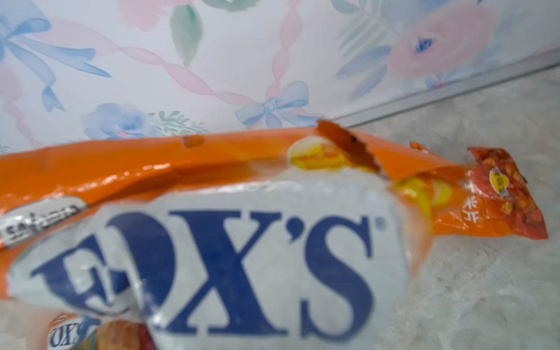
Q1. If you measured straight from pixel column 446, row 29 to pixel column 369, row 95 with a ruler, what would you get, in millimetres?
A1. 135

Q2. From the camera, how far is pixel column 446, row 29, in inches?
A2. 16.8

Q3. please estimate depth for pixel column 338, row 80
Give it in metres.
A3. 0.474

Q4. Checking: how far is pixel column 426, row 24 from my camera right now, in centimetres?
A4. 41.5

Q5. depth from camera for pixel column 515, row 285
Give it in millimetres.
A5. 361

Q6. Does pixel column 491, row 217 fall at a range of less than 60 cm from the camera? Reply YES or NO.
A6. YES

